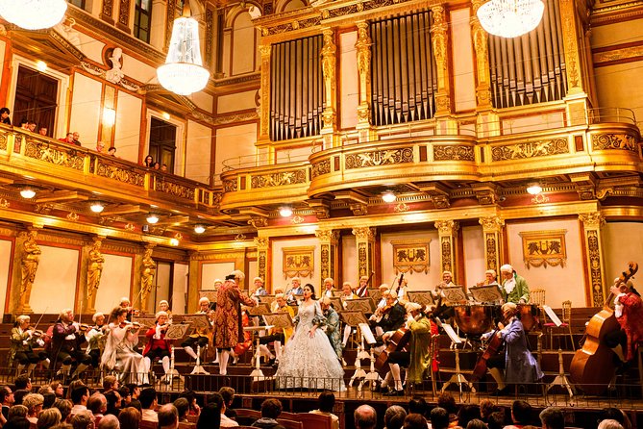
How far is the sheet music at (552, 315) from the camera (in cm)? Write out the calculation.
Opposite edges: (543, 305), (560, 326)
True size ≈ 37.8 cm
Size in the image = √((560 − 543)² + (326 − 305)²) = 27 px
Focal length ≈ 600 px
Depth = focal length × true size / size in the image = 600 × 37.8 / 27 = 840.0 cm
